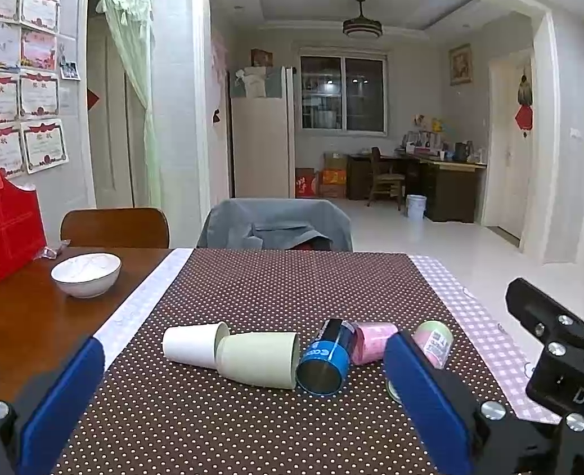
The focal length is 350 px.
How far back from the lens is the grey-draped chair at (276, 225) (cm)? Answer: 116.3 cm
Calculate the distance from point (459, 80) to the pale green cup at (260, 359). (Unit: cm) Answer: 490.2 cm
Is the distance from the camera to the brown dotted runner at (240, 453) smaller than the distance from the camera to the white cup at (195, 343)? Answer: yes
How far into the scene is the blue cup at (323, 358), counting from the camera (cm)? Answer: 41.8 cm
Which of the pink-and-green cup at (430, 341) and point (459, 80) is at the greater distance from the camera? Answer: point (459, 80)
I want to know how far the pale green cup at (260, 359) is from the camera. (Unit: cm) Answer: 42.0 cm
Judge whether the pink cup at (372, 341) lies more than 23 cm away from the camera. Answer: yes
